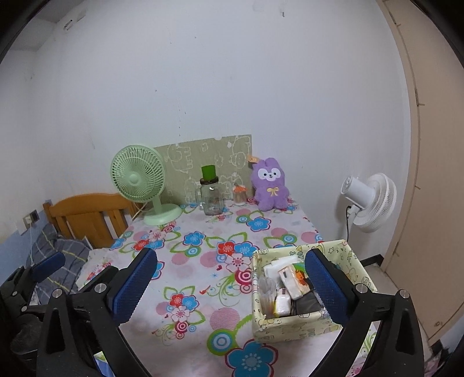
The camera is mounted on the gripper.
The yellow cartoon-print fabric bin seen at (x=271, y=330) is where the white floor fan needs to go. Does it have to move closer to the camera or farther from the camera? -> closer
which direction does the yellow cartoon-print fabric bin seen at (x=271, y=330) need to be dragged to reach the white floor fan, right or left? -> right
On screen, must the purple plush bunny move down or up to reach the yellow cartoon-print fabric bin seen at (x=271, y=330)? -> down
